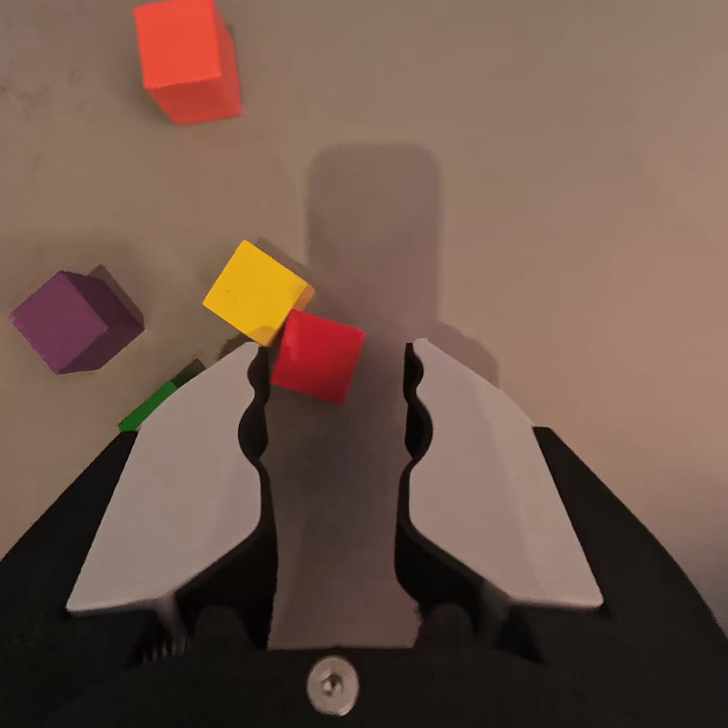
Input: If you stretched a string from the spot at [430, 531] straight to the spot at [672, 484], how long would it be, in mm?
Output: 144
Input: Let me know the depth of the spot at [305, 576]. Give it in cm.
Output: 17
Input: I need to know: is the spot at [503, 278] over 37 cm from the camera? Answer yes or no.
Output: no
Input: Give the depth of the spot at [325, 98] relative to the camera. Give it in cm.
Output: 16
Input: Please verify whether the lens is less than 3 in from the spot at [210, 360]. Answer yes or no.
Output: no
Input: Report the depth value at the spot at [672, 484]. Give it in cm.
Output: 17
